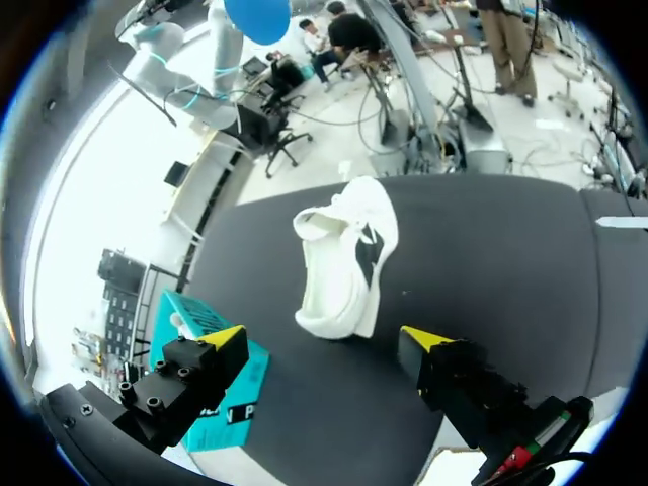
Input: For the log: distance between the shoe at (344,258) and the point at (294,156)? Round it.
Output: Roughly 2.19 m
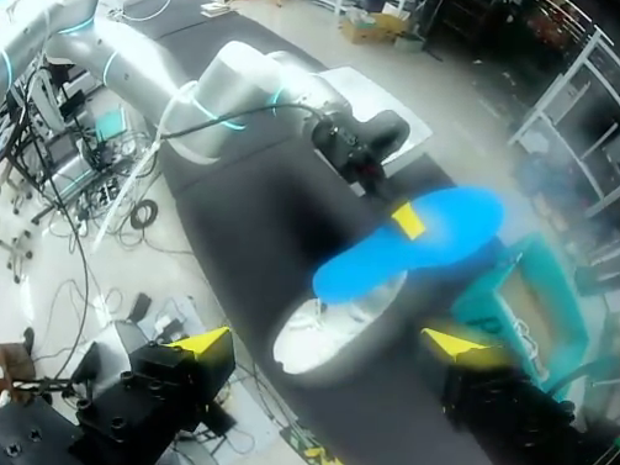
Input: For the log: distance between the insole at (418,242) and the point at (302,146)? Round it.
Output: Roughly 0.49 m
